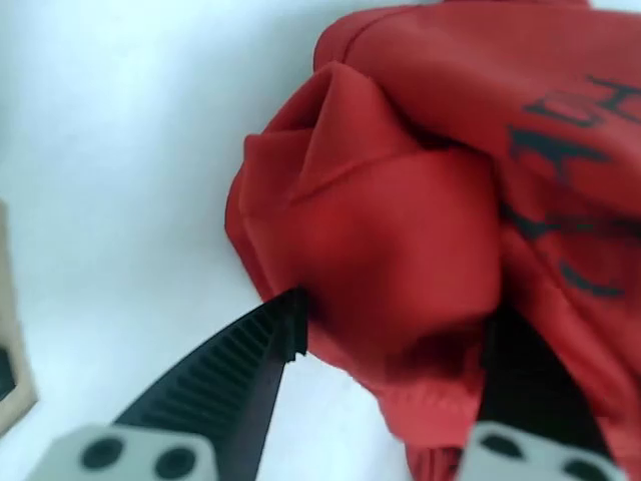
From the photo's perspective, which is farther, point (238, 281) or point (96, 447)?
point (238, 281)

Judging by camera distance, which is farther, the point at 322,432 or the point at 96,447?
the point at 322,432

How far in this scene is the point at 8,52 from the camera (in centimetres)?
14.5

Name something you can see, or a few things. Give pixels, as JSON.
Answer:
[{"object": "red shirt", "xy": [421, 150]}]

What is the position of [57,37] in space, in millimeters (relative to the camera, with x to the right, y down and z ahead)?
(-89, -67, 148)

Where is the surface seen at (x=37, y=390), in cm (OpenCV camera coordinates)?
(-9.4, 4.8, 14.5)

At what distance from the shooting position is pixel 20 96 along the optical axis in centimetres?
14.6

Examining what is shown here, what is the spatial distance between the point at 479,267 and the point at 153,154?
4.32 inches

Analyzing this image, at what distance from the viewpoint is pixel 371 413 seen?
16.0 centimetres

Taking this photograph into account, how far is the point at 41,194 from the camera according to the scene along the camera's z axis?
146 mm

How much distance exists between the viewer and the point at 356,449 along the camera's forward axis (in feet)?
0.522

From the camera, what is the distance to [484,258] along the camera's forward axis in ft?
0.349

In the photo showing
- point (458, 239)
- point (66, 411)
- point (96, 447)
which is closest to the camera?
point (96, 447)

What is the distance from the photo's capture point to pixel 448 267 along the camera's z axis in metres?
0.105

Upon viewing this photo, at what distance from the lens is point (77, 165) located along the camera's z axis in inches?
5.82

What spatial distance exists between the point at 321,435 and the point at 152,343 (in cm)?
6.5

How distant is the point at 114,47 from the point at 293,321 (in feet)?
0.360

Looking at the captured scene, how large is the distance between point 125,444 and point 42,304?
94 millimetres
